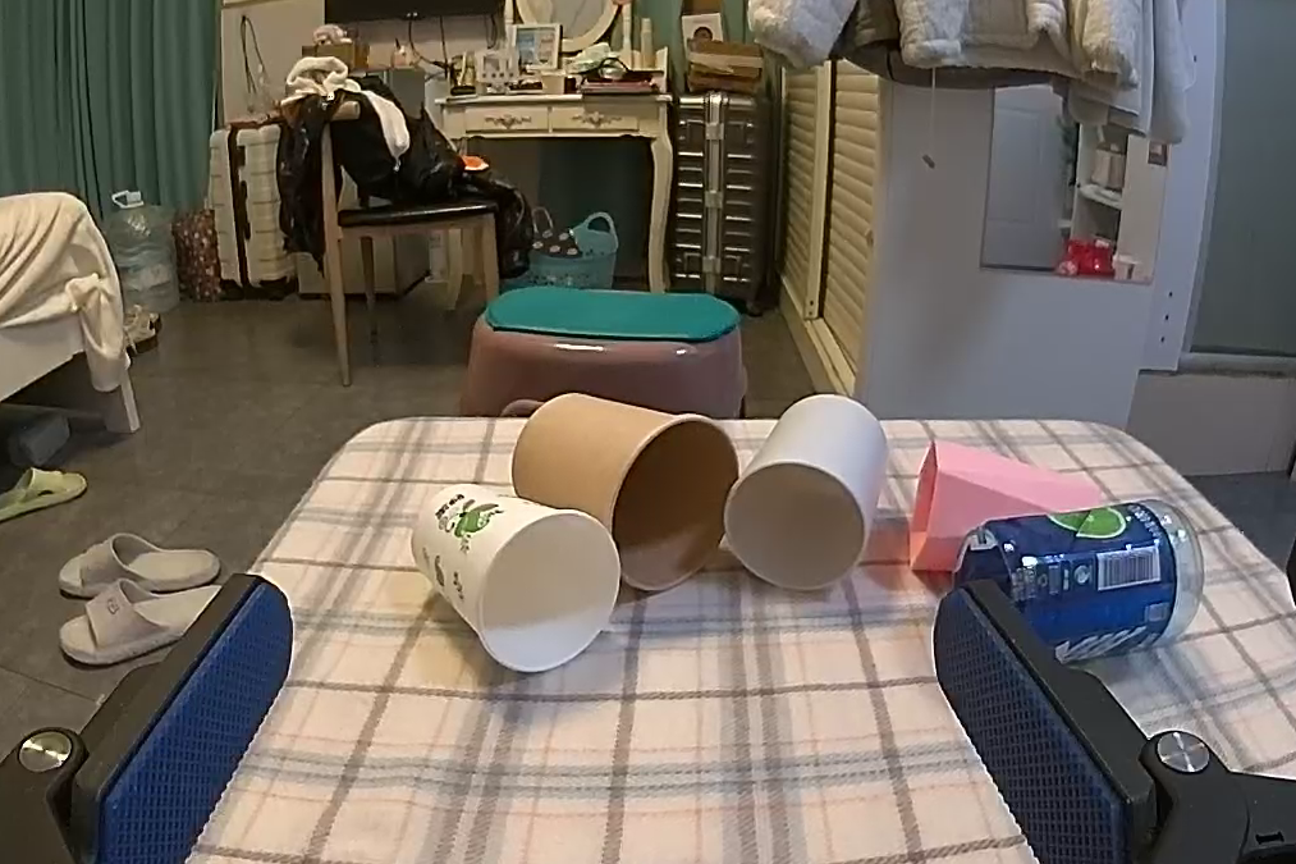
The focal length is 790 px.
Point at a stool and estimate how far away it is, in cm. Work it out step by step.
Location: (664, 353)
Opposite edges: (471, 350), (740, 353)
Apparent size = √((740 − 471)² + (353 − 350)²) = 269 px
True size ≈ 31.5 cm
Depth = focal length × true size ÷ apparent size = 790 × 31.5 ÷ 269 = 92.5 cm
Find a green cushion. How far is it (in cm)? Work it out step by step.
Location: (578, 312)
Opposite edges: (488, 308), (737, 320)
Apparent size = √((737 − 488)² + (320 − 308)²) = 249 px
True size ≈ 30.8 cm
Depth = focal length × true size ÷ apparent size = 790 × 30.8 ÷ 249 = 97.7 cm
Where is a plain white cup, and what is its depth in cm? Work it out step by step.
Location: (806, 498)
Opposite edges: (751, 461), (871, 521)
Apparent size = √((871 − 751)² + (521 − 461)²) = 134 px
True size ≈ 6.3 cm
Depth = focal length × true size ÷ apparent size = 790 × 6.3 ÷ 134 = 37.1 cm
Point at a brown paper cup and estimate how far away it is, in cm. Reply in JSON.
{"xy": [586, 440], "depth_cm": 37.2}
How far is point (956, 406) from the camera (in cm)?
138.7
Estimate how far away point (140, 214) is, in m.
2.481
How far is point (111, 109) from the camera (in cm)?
296.2
